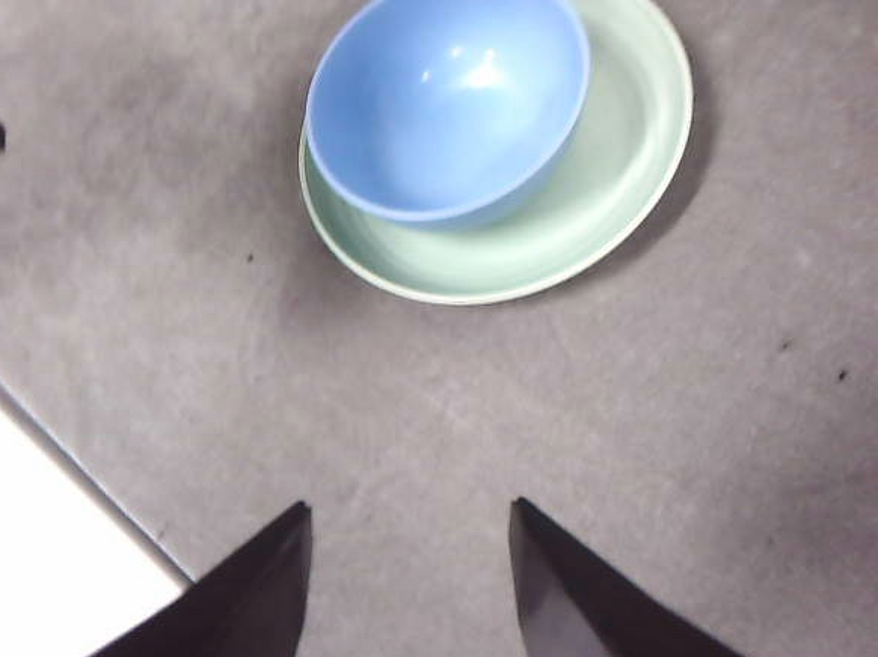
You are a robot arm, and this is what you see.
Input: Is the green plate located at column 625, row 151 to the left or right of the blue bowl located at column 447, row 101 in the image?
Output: Right.
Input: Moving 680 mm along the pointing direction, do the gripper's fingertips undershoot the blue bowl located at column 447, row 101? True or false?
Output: False.
